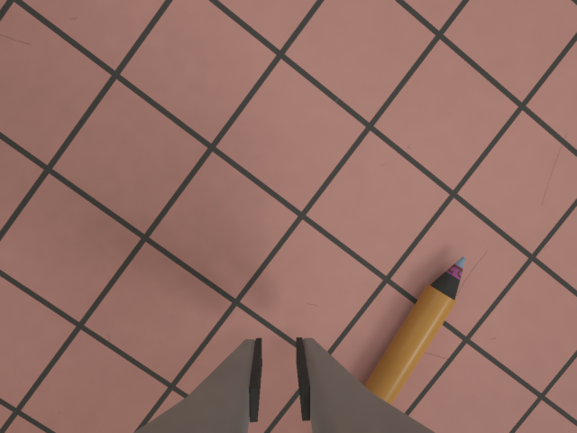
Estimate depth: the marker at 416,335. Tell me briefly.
Maybe 0.149 meters.
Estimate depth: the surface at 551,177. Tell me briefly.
Maybe 0.158 meters.
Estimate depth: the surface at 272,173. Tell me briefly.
Maybe 0.151 meters.
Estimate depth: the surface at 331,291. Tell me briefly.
Maybe 0.157 meters.
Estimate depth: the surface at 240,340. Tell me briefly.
Maybe 0.157 meters.
